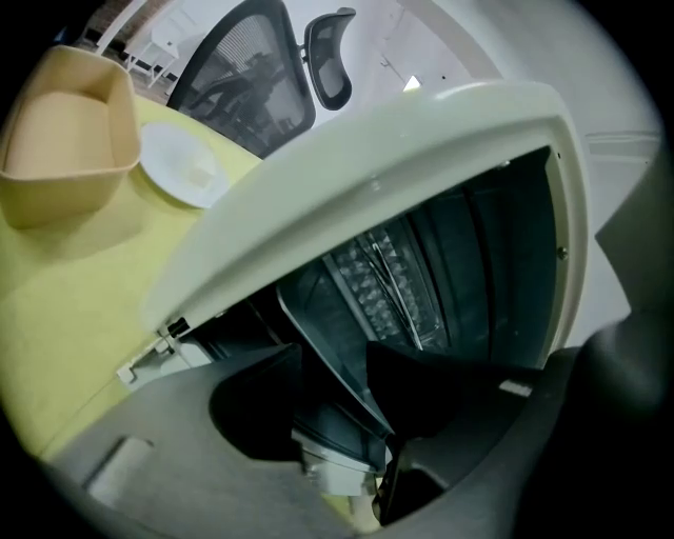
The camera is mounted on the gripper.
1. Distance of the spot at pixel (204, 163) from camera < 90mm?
Nope
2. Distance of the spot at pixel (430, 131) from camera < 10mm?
Nope
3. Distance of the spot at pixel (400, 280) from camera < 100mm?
Nope
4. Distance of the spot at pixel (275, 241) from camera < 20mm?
Nope
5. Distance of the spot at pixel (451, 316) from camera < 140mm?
Nope
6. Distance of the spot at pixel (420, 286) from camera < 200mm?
Nope
